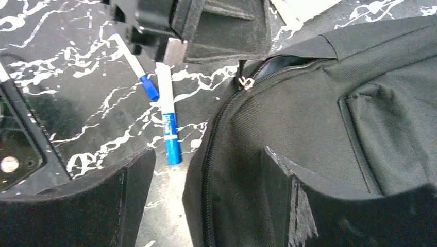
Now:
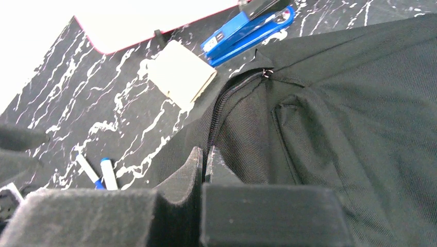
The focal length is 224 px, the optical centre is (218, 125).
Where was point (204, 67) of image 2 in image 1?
out of view
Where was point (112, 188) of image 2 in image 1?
[167, 91]
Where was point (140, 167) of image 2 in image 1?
[211, 78]
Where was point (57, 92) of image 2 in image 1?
out of view
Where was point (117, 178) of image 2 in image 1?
[173, 82]
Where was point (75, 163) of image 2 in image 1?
[107, 43]
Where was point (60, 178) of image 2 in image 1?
[78, 56]
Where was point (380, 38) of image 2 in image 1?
out of view
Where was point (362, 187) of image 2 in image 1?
out of view
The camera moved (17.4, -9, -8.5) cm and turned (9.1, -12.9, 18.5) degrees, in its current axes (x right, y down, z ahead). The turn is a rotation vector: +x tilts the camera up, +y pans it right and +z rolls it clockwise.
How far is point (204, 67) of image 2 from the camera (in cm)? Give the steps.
Same point in image 1: out of view, so can't triangulate
Depth by eye ≈ 35.7 cm
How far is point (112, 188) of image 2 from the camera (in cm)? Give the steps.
Same point in image 1: (167, 91)
Lens distortion: small
With the camera's turn undone = (167, 91) rotated by (-9.1, 12.9, -18.5) degrees = (216, 136)
Disparity in x = 216 - 112 = 104 px
Pixels from centre = 216 - 218 = -2 px
Depth = (focal length * move right - pixels from centre * move ahead) / disparity = (224 * 17.4 - (-2) * (-8.5)) / 104 = (3897.6 - 17) / 104 = 3880.6 / 104 = 37.3 cm
